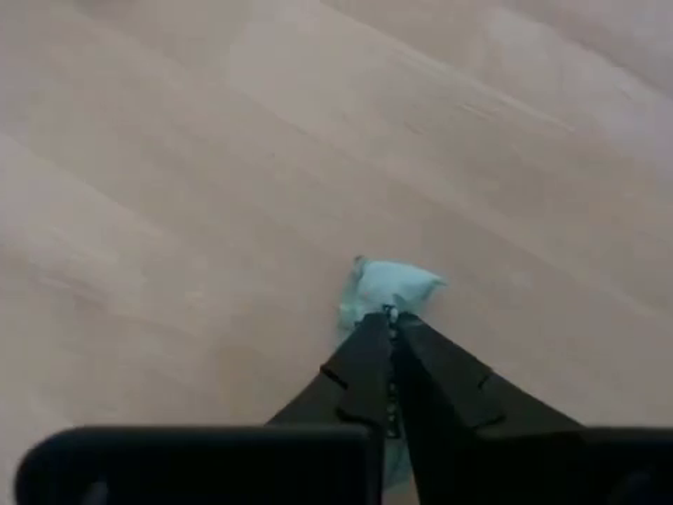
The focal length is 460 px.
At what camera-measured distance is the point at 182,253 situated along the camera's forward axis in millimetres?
119

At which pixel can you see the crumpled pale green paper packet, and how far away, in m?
(387, 285), 0.115 m

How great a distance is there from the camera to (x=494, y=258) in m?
0.119

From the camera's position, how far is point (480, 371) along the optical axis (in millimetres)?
75

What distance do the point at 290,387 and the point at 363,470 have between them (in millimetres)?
74

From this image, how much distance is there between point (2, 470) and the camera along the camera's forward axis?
0.326 ft

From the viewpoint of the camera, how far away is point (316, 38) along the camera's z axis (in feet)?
0.479

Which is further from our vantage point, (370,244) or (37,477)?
(370,244)

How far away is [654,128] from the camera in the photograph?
13.5cm

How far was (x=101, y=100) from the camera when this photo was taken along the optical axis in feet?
0.445

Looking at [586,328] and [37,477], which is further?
[586,328]

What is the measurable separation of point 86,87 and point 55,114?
0.040ft

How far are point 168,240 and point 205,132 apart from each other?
0.034 meters

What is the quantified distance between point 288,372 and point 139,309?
0.040 meters

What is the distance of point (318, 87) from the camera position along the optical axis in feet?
0.455

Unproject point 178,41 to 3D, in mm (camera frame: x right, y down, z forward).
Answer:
(-50, -67, 144)

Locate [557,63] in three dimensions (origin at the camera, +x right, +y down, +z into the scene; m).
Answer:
(0.071, -0.060, 0.144)

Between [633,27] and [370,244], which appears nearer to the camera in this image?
[370,244]
